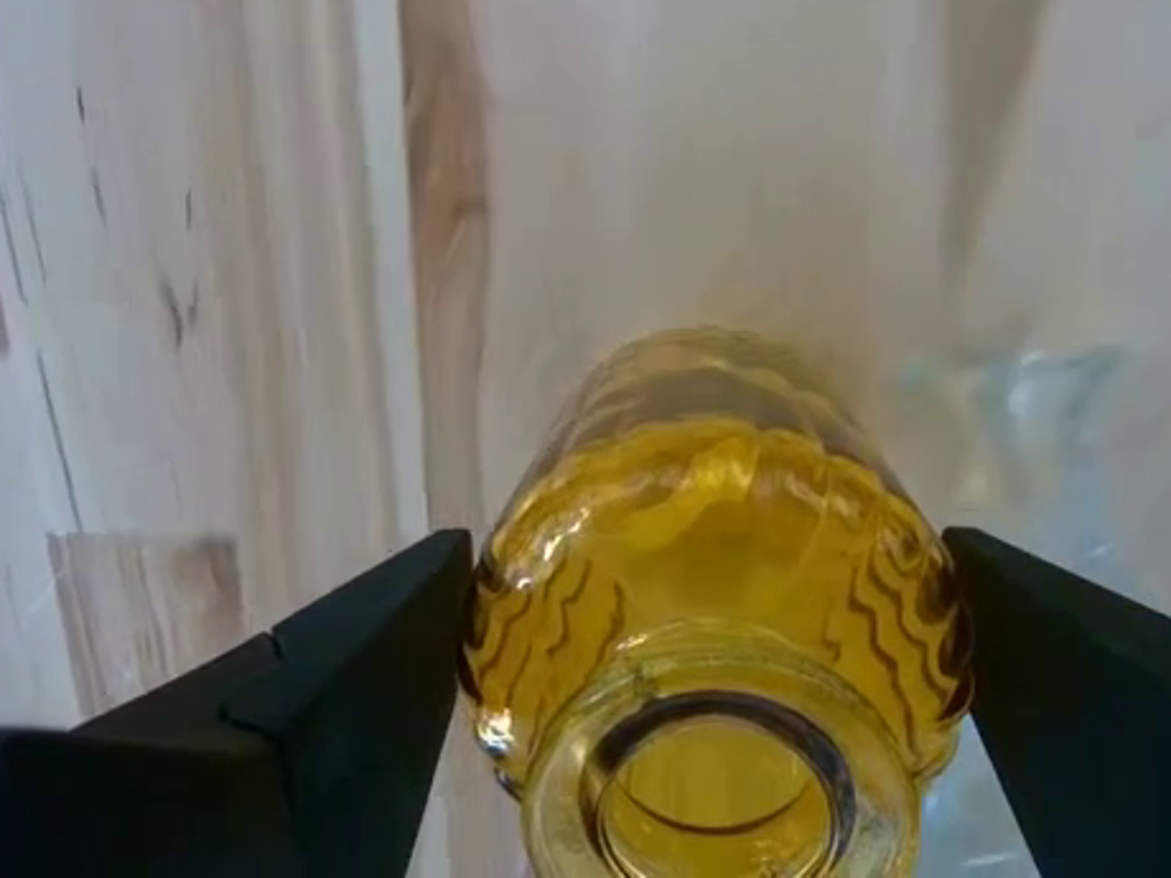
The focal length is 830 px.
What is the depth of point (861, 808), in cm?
8.8
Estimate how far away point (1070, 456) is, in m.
0.17
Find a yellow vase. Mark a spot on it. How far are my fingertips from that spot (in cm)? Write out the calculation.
Where the fingertips would meet: pixel (718, 571), depth: about 11.0 cm
Yellow vase: pixel (719, 652), depth: about 8.4 cm
Forward = object depth - fingertip depth = 8.4 - 11.0 = -2.6 cm
Right of the fingertips: about -0.2 cm
Down from the fingertips: about 0.4 cm
Distance = sqrt(forward^2 + right^2 + down^2) = sqrt((-2.6)^2 + (-0.2)^2 + 0.4^2) = 2.6 cm
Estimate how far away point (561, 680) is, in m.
0.09
